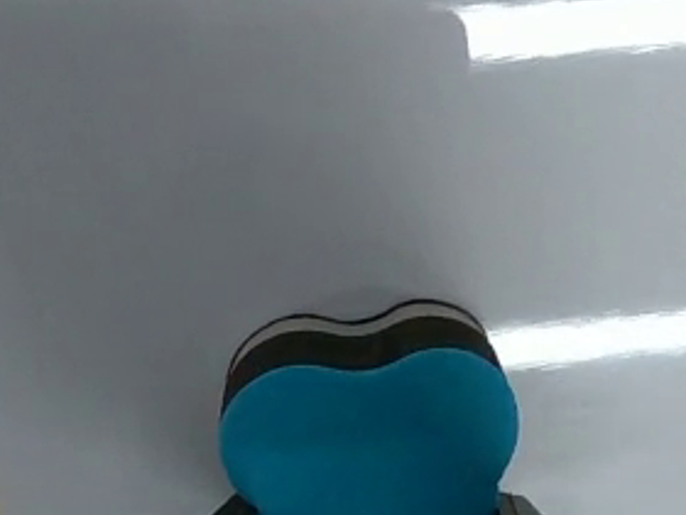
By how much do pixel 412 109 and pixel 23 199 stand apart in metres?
0.054

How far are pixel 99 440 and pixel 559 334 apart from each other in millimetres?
73

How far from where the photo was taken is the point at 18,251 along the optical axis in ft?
0.452

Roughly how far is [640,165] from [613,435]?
0.144ft

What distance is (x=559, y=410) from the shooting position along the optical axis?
14.9cm

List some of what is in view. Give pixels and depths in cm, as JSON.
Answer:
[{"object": "eraser", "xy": [373, 511], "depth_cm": 12.8}, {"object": "board", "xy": [584, 167], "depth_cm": 13.6}]

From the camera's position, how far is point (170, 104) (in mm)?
132

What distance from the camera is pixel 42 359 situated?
0.144m

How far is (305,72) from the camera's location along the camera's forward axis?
13.1 centimetres

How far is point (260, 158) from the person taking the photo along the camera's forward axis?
0.442 ft

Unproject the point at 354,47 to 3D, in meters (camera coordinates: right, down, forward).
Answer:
(0.002, -0.027, 0.130)

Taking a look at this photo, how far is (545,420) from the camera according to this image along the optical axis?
0.150 metres

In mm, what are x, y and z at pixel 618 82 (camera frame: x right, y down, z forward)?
(37, -23, 132)

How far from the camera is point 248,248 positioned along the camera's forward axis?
5.47 inches

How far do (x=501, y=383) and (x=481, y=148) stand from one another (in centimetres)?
3.3

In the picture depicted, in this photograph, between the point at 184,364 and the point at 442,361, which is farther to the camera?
the point at 184,364
